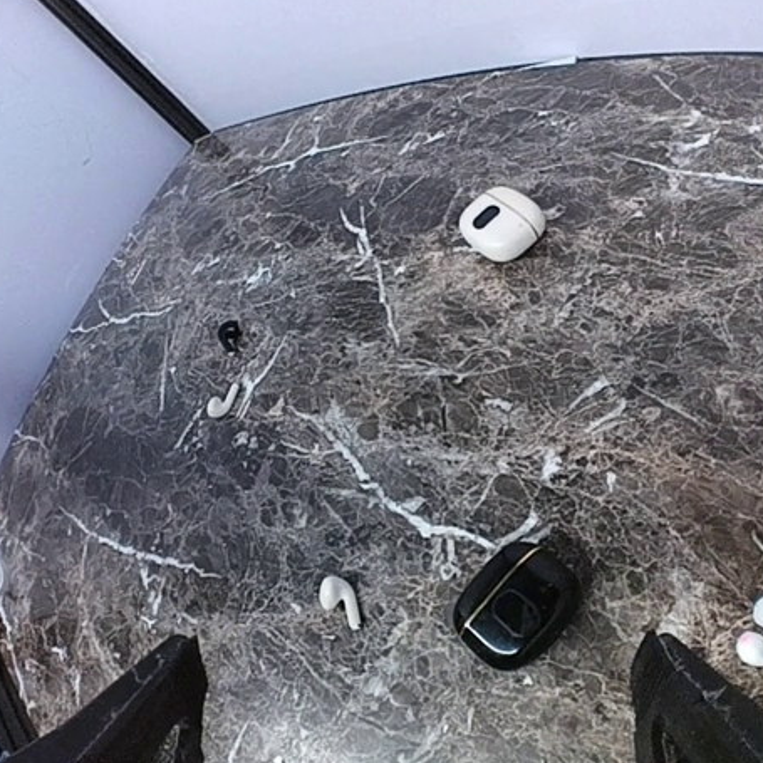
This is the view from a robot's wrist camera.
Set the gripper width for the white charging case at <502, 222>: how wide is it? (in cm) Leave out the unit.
4
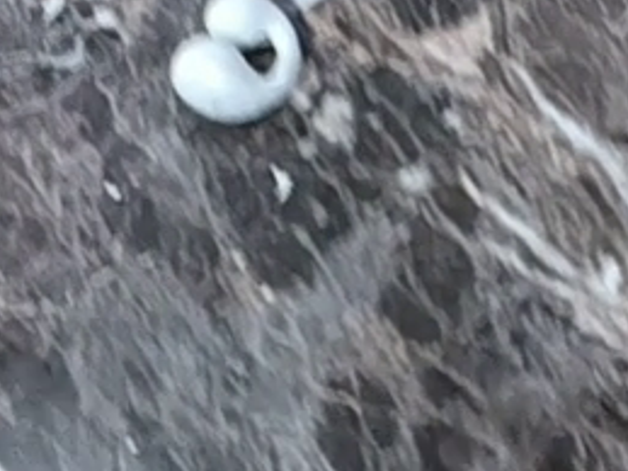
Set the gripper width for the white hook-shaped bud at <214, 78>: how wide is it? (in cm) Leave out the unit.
2
